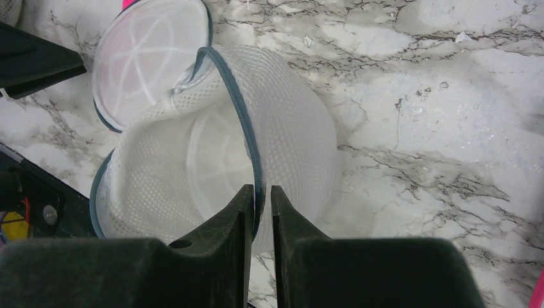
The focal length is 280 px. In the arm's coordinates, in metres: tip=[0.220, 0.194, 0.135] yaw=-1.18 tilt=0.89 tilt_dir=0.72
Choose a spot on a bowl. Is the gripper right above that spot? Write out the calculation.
Bowl: at (192, 160)
Going straight down, the gripper lands at: (314, 168)
Error right in the image ≈ -0.108 m
Error up in the image ≈ 0.008 m
Image right, in the arm's axes = (cos(yaw), sin(yaw)) = (cos(-1.18), sin(-1.18)) = (0.381, -0.925)
Image up, in the arm's axes = (-sin(yaw), cos(yaw)) = (0.925, 0.381)
Move = error right * image right + error up * image up = -0.108 * (0.381, -0.925) + 0.008 * (0.925, 0.381) = (-0.034, 0.103) m
Target = tip + move = (0.220, 0.194) + (-0.034, 0.103) = (0.186, 0.297) m
Length of the move = sqrt((-0.034)^2 + 0.103^2) = 0.108 m
Lined up (within 0.02 m)? 0.108 >= 0.02, so no
